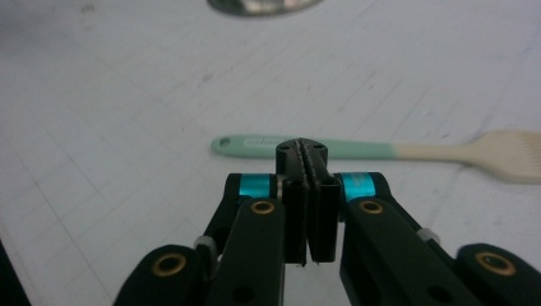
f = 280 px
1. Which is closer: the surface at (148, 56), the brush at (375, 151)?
Checking the surface at (148, 56) against the brush at (375, 151), the one with less depth is the brush at (375, 151).
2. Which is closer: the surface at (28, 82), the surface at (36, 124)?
Checking the surface at (28, 82) against the surface at (36, 124), the one with less depth is the surface at (36, 124).
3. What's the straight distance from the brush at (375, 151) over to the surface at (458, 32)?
The estimated distance from the surface at (458, 32) to the brush at (375, 151) is 0.149 meters.
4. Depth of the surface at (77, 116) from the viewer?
As far as I can tell, the surface at (77, 116) is 0.210 meters from the camera.
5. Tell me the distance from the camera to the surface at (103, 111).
The estimated depth of the surface at (103, 111) from the camera is 0.210 meters.
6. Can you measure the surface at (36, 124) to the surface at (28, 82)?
The surface at (28, 82) lies at a distance from the surface at (36, 124) of about 0.070 meters.
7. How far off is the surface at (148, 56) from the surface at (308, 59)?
Taking depth into account, the surface at (308, 59) and the surface at (148, 56) are 0.146 meters apart.
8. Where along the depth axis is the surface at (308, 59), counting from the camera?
In camera coordinates, the surface at (308, 59) has a depth of 0.223 meters.
